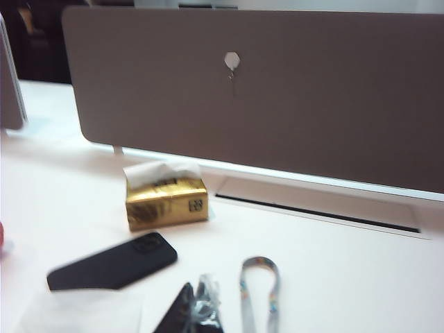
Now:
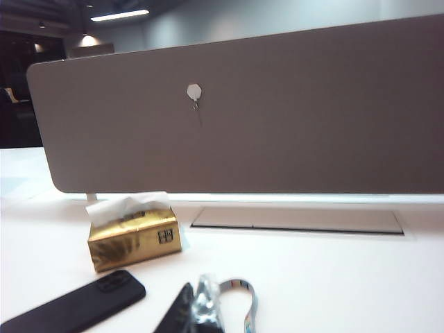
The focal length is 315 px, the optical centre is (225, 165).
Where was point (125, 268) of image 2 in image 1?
[158, 231]
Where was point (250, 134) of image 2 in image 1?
[284, 112]
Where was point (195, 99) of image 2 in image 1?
[232, 68]
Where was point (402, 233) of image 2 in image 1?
[417, 230]
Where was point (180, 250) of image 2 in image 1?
[206, 219]
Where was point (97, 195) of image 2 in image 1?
[123, 149]
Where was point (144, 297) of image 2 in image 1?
[176, 260]
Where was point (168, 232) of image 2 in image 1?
[198, 202]
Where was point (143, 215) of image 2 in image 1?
[175, 182]
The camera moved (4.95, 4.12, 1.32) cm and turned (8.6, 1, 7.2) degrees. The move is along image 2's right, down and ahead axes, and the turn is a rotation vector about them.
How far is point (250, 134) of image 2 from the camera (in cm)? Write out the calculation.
Match in image 1: (284, 112)
Lens distortion: small
Without the rotation = (284, 112) rotated by (-8.6, -1, -7.2) degrees = (273, 153)
Disparity in x = 273 - 250 = 23 px
Pixels from centre = 273 - 225 = 48 px
Depth = (focal length * move right - pixels from centre * move ahead) / disparity = (315 * 4.95 - 48 * 1.32) / 23 = (1559.25 - 63.36) / 23 = 1495.89 / 23 = 65.0 cm
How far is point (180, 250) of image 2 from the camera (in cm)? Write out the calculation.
Match in image 1: (206, 219)
Lens distortion: small
Without the rotation = (206, 219) rotated by (-8.6, -1, -7.2) degrees = (210, 272)
Disparity in x = 210 - 180 = 30 px
Pixels from centre = 210 - 225 = -15 px
Depth = (focal length * move right - pixels from centre * move ahead) / disparity = (315 * 4.95 - (-15) * 1.32) / 30 = (1559.25 - (-19.8)) / 30 = 1579.05 / 30 = 52.6 cm
